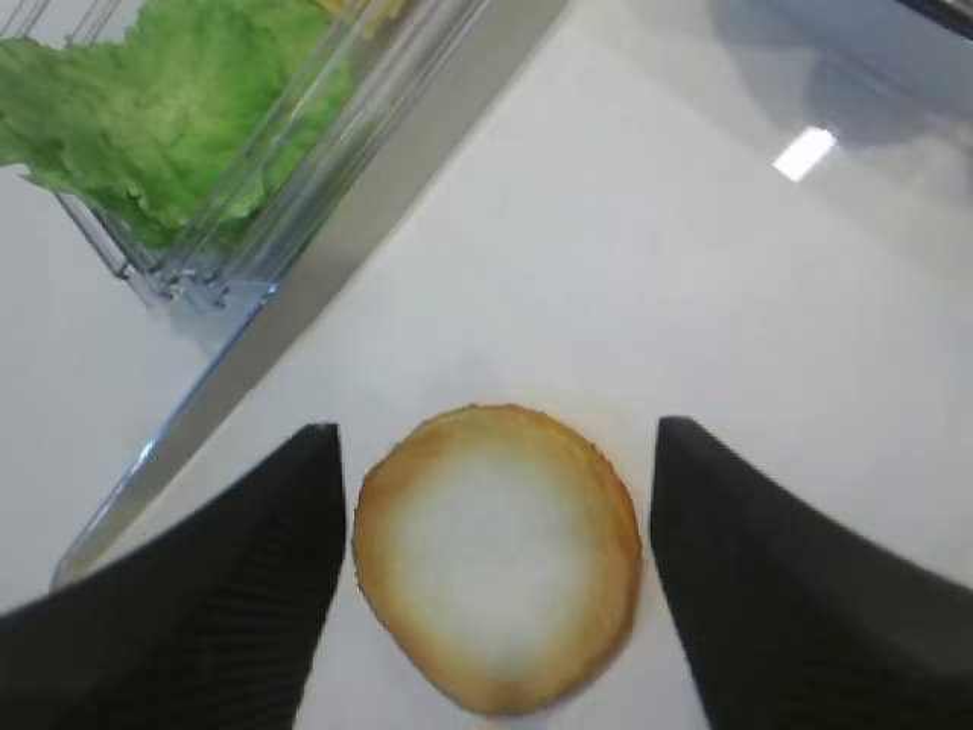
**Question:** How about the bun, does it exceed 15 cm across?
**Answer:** Nope.

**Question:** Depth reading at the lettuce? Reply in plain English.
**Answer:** The distance between the lens and the lettuce is 26.0 cm.

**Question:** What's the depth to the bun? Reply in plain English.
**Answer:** The bun sits 24.3 cm from the camera.

